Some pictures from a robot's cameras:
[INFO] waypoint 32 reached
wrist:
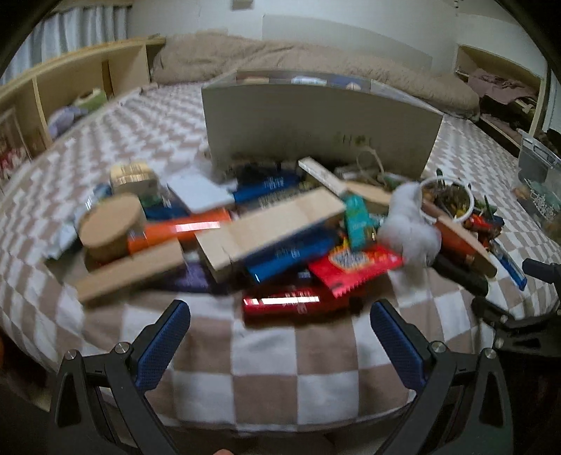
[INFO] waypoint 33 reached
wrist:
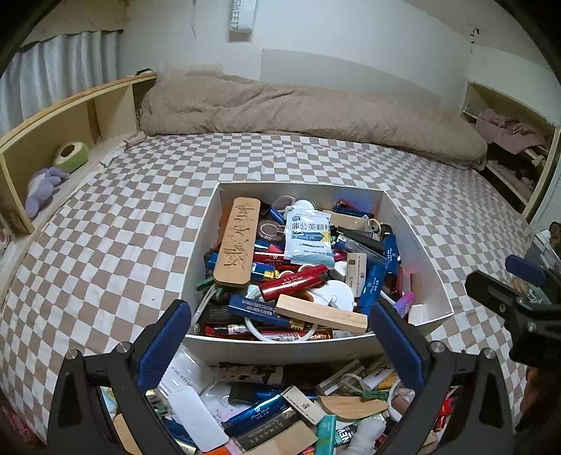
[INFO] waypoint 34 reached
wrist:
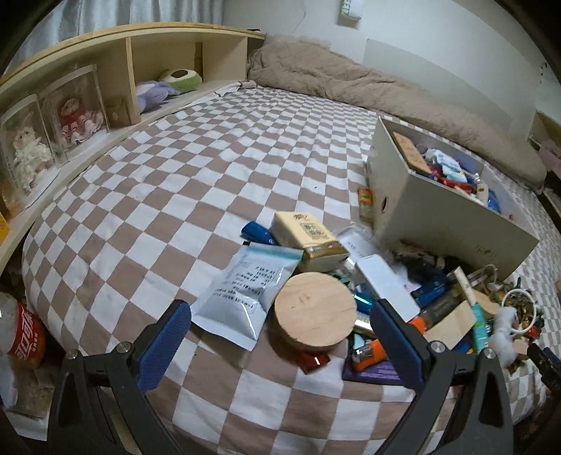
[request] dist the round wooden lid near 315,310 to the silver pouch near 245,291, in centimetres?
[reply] roughly 5.4 cm
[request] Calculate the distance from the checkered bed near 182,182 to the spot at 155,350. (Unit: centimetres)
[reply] roughly 26.4 cm
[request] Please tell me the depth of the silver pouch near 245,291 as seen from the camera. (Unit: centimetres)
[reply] roughly 15.8 cm
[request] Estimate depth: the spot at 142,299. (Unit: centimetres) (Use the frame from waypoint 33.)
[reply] roughly 28.3 cm
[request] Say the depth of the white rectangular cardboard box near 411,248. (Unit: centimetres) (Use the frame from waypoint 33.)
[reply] roughly 28.2 cm
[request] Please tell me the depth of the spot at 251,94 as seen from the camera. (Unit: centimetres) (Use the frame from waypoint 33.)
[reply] roughly 79.1 cm
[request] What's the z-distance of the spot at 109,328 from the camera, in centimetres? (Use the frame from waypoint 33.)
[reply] roughly 23.1 cm
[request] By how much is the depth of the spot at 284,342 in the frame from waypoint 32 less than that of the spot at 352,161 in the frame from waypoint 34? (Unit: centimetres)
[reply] 29.6 cm
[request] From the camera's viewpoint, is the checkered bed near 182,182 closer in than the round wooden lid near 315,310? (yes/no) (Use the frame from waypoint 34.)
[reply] no
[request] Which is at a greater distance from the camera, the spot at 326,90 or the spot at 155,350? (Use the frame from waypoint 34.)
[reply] the spot at 326,90
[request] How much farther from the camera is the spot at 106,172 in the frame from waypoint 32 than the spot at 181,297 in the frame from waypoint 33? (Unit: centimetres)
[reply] 5.1 cm
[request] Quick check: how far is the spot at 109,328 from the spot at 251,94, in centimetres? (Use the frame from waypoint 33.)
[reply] roughly 96.8 cm
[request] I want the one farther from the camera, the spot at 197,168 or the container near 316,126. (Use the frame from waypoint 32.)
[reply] the spot at 197,168
